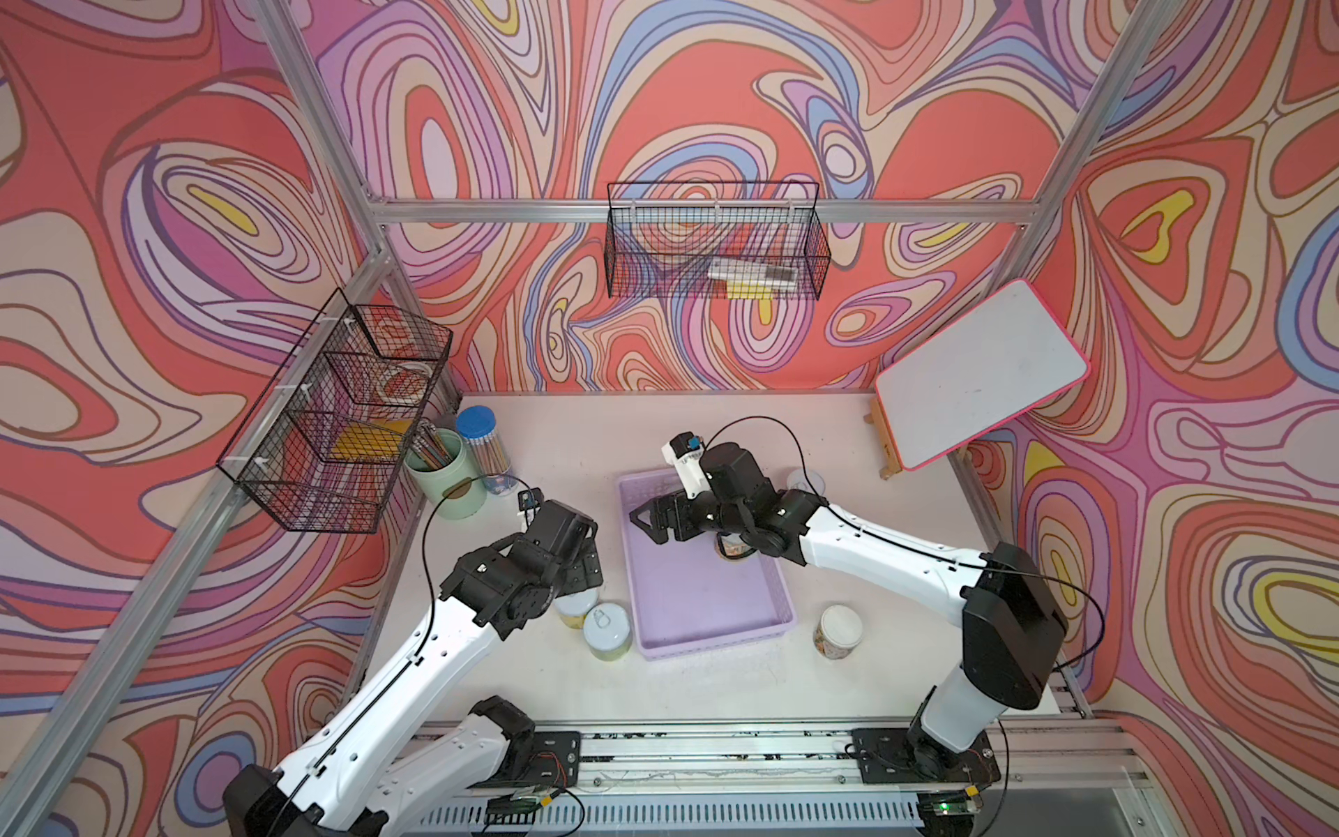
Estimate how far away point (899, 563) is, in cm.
51.9
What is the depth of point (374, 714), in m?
0.42
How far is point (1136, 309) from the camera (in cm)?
74.0
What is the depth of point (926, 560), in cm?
50.1
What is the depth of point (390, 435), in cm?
71.9
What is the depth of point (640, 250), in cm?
99.7
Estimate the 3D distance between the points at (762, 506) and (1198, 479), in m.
0.56
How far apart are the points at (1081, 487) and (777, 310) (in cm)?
62.8
